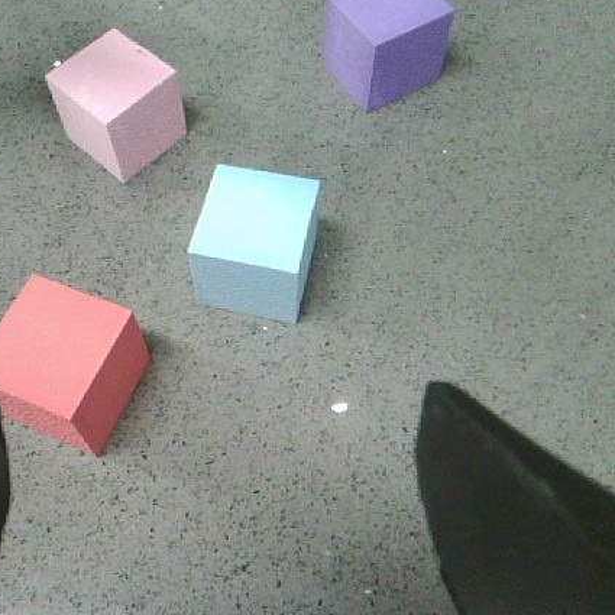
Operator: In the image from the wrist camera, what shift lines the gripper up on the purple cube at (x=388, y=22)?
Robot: Right: 10.9 cm, then up: 4.8 cm
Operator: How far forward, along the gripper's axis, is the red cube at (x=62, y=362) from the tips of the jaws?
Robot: 20.5 cm
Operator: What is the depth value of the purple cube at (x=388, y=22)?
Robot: 45.1 cm
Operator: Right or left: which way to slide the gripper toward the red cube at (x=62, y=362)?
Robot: Left
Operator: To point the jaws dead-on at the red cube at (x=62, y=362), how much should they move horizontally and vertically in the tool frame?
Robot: Left: 7.3 cm, then down: 10.0 cm
